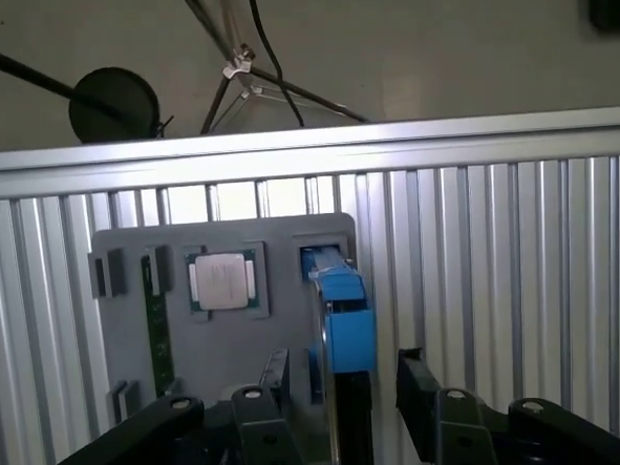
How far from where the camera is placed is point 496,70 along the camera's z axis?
112.1 cm

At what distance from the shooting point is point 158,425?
3.86 inches

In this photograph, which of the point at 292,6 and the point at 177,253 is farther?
the point at 292,6

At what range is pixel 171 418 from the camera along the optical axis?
0.10 m

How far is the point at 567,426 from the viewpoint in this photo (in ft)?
0.33

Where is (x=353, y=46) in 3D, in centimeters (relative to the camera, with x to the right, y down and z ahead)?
(11.6, -49.9, 111.5)

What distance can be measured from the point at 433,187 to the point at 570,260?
128 mm

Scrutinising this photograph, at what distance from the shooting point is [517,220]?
1.108 feet

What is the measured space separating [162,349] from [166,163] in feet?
0.48

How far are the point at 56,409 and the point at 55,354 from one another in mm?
46

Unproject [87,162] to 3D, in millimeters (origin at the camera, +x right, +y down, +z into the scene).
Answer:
(-176, -56, 326)

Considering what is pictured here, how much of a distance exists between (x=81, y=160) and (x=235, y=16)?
3.082 feet

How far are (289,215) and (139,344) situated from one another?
0.16 metres

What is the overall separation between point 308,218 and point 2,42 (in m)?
1.24

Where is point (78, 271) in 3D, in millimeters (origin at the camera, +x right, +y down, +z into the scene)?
(-187, 31, 332)

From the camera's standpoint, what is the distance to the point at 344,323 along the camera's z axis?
0.18 meters

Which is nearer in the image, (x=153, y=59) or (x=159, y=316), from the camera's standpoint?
(x=159, y=316)

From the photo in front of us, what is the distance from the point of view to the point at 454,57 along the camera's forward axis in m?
1.12

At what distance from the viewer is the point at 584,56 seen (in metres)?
1.12

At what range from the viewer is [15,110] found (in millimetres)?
1112

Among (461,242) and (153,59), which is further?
(153,59)
